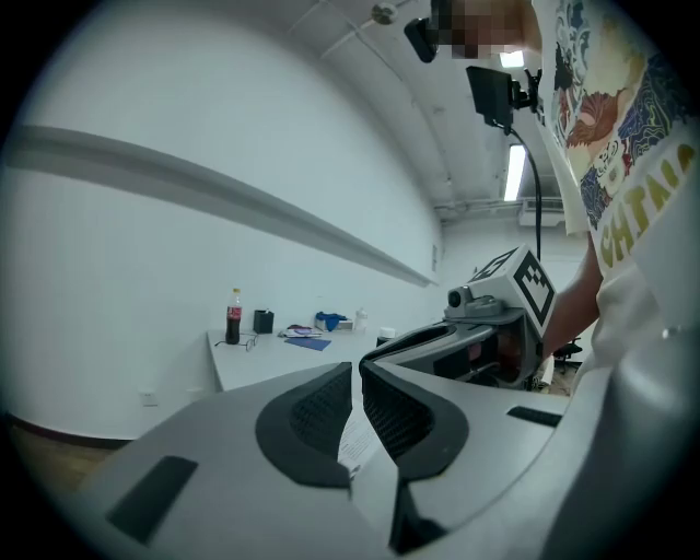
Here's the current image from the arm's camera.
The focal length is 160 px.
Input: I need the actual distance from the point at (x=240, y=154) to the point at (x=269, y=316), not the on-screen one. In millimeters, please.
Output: ~856 mm
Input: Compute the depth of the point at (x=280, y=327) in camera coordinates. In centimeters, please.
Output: ~98.2 cm
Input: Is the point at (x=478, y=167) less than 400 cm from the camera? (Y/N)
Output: Y
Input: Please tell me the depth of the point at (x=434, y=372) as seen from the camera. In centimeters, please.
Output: ~9.4 cm
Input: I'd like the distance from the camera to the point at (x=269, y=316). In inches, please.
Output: ~33.2 in
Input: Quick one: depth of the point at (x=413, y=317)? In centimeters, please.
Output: ~272.2 cm
